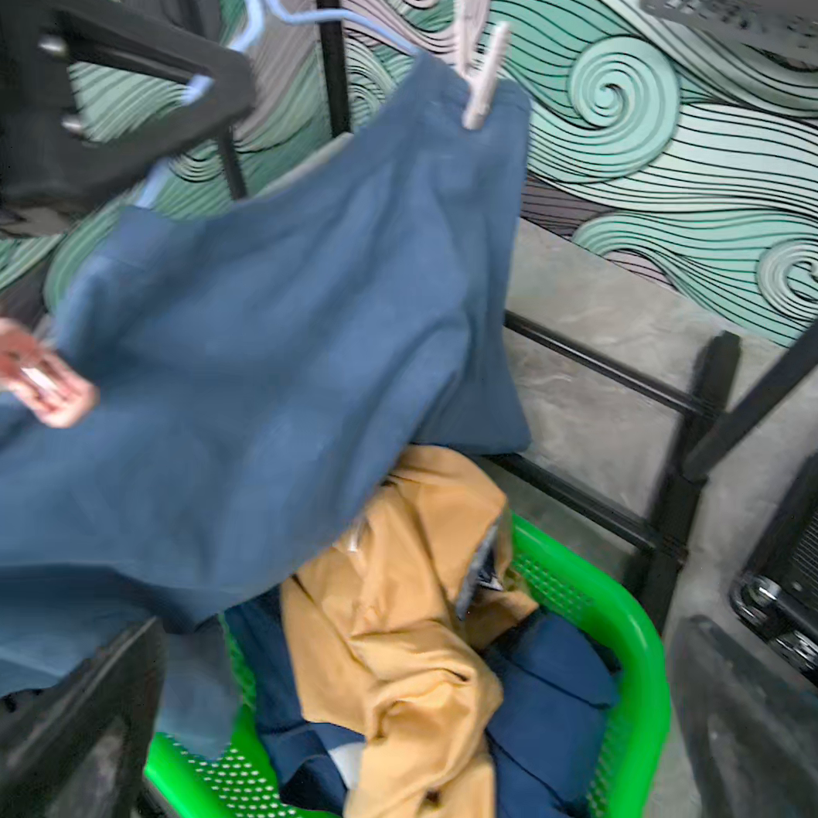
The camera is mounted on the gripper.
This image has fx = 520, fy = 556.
**If an object sitting exactly at the photo's centre swapped places with the tan clothespin at (22, 366), which way would the tan clothespin at (22, 366) move, left or right?**
Right

**Would the test x < width / 2 evaluate to true for the green basket at (229, 788)?**
Yes

